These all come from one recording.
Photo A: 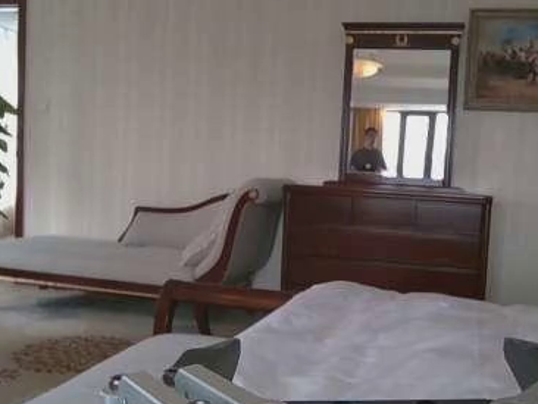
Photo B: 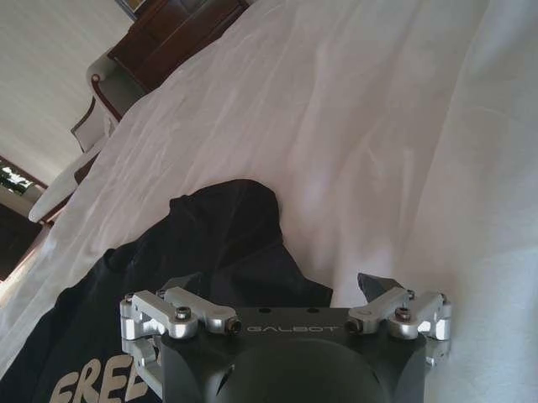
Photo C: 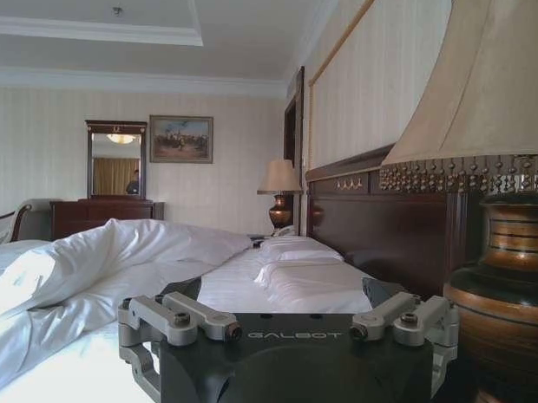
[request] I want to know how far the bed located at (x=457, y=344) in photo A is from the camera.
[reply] 1.14 m.
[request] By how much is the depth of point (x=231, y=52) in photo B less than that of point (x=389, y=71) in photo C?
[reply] 0.55 m.
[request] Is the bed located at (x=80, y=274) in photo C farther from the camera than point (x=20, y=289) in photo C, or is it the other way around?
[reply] The bed located at (x=80, y=274) in photo C.
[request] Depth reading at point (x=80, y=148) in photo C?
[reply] 4.20 m.
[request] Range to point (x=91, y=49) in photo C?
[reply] 3.51 m.
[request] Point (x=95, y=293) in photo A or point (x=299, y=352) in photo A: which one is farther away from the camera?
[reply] Point (x=95, y=293) in photo A.
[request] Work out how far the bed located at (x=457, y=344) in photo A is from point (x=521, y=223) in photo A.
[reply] 2.46 m.
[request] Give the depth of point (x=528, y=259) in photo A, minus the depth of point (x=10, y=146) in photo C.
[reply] -0.80 m.
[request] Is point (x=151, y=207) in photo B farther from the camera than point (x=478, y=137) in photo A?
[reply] No.
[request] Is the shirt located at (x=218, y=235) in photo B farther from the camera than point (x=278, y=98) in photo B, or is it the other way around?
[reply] Point (x=278, y=98) in photo B.
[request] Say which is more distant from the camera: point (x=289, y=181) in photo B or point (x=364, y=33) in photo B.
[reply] Point (x=364, y=33) in photo B.
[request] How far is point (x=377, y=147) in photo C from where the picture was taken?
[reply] 1.57 m.
